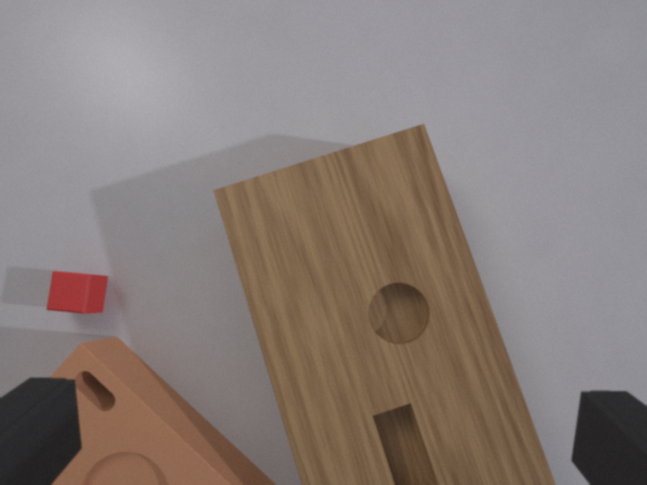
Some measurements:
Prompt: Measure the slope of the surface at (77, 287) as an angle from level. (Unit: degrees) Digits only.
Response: 0

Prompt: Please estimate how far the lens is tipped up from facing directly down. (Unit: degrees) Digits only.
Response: 7

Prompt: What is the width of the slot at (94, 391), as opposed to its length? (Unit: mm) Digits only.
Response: 11

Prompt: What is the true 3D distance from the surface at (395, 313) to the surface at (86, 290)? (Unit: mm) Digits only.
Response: 180

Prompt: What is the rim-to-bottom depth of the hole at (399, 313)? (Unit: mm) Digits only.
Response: 12

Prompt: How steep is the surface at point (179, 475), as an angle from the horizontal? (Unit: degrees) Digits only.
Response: 0

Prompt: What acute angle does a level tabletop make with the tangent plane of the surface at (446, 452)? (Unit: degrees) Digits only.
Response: 0

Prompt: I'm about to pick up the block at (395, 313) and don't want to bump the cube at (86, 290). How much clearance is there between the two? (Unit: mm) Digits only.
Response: 88

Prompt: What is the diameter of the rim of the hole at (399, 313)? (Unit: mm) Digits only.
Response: 32

